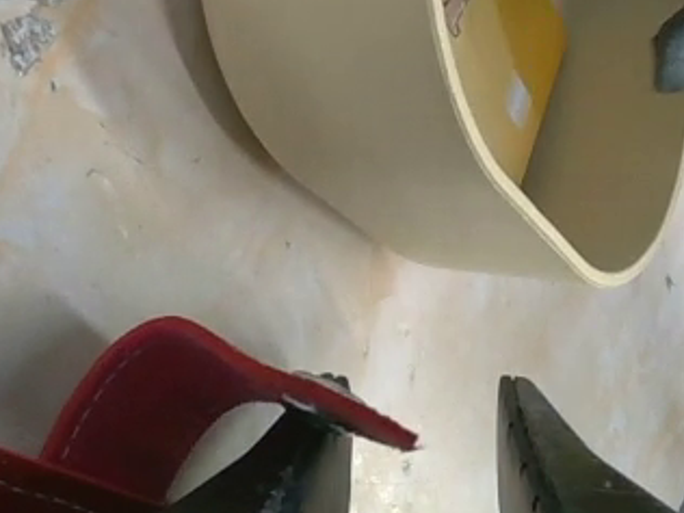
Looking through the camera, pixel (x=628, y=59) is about 7.5 in away.
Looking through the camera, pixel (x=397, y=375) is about 7.2 in away.
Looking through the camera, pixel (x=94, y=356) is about 4.9 in away.
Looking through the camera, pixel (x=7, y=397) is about 4.6 in away.
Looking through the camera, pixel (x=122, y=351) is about 4.9 in away.
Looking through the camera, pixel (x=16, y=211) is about 4.5 in away.
